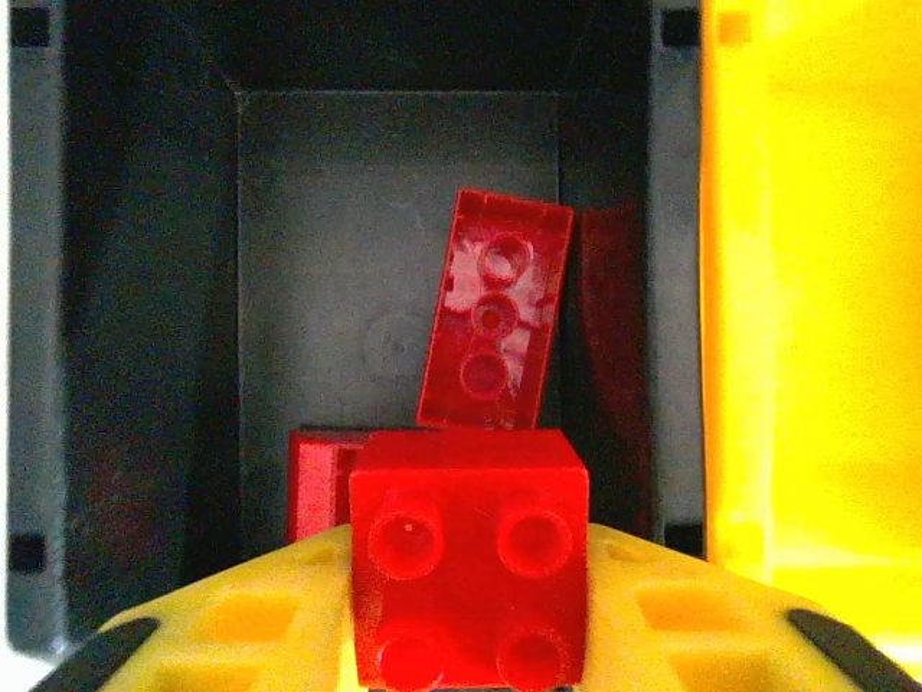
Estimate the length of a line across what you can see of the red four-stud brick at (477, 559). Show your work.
Actual size ≈ 3.2 cm
Opposite edges: (352, 559), (585, 559)
Apparent size = 585 - 352 = 233 px
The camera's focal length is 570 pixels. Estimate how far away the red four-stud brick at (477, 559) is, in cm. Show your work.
Depth = focal length * actual size / apparent size = 570 * 3.2 / 233 = 7.8 cm
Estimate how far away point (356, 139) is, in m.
0.17
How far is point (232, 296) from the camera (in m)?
0.16
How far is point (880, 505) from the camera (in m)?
0.17
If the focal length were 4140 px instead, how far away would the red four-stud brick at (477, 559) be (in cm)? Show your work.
Depth = focal length * actual size / apparent size = 4140 * 3.2 / 233 = 56.9 cm
